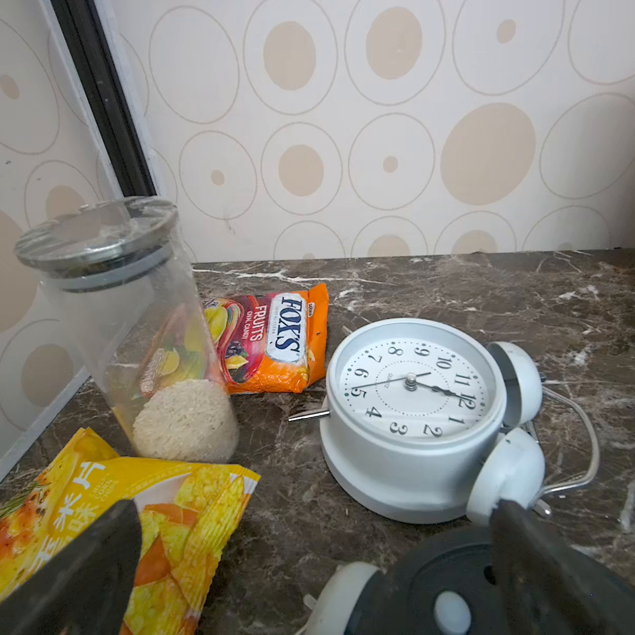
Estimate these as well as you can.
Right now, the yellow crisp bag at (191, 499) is 12 centimetres from the gripper tips.
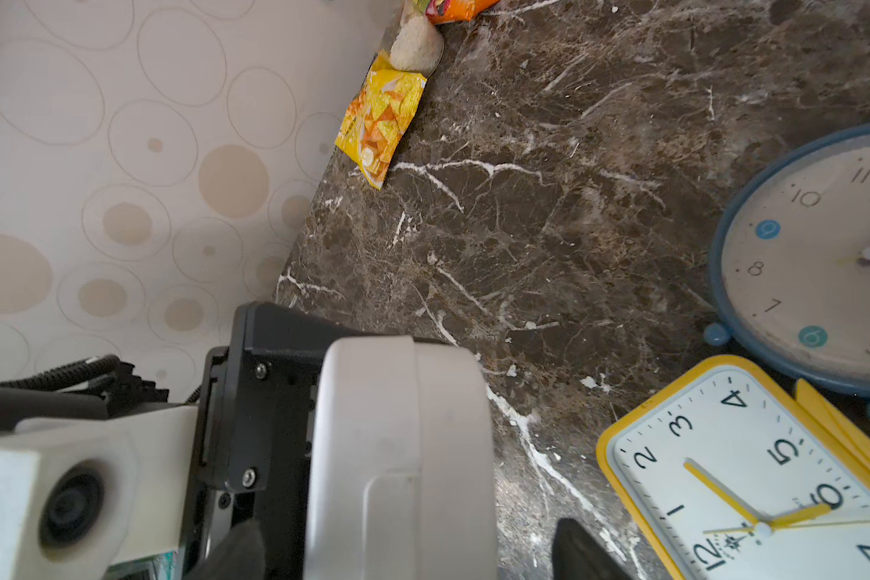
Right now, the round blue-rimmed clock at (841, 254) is 25 centimetres from the gripper tips.
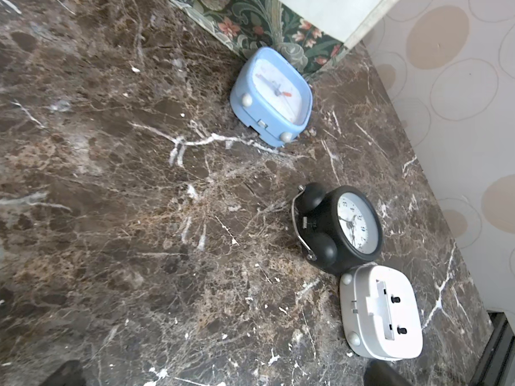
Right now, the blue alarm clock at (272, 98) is 27 centimetres from the gripper tips.
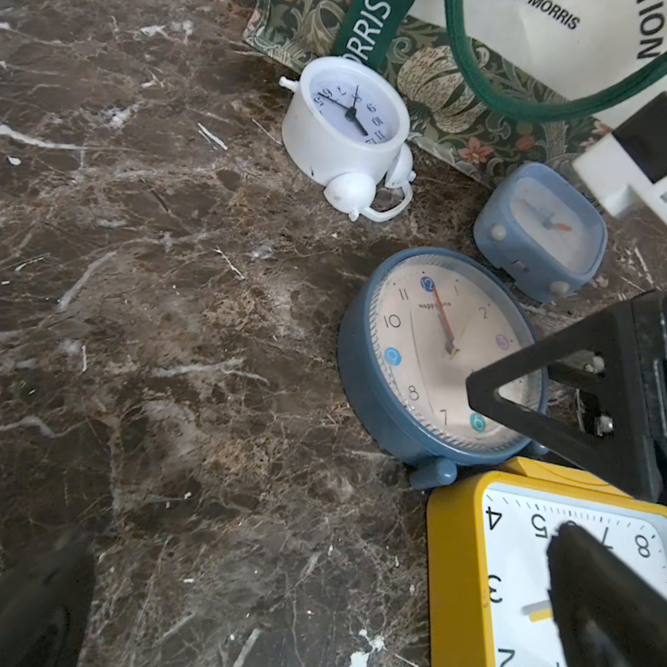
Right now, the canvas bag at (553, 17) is 33 centimetres from the gripper tips.
